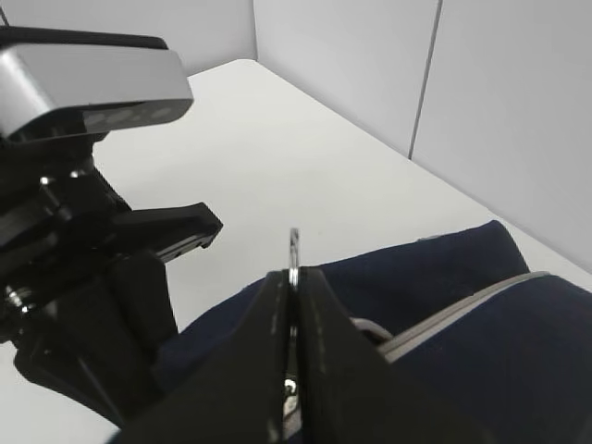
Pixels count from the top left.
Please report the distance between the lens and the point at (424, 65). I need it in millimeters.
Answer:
571 mm.
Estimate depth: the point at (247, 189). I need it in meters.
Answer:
0.607 m.
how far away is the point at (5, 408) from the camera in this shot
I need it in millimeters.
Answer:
388 mm.
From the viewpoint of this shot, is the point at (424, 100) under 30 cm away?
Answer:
Nope.
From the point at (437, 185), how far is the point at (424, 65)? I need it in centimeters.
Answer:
15.4 cm.
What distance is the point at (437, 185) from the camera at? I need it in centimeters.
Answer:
59.9 cm.
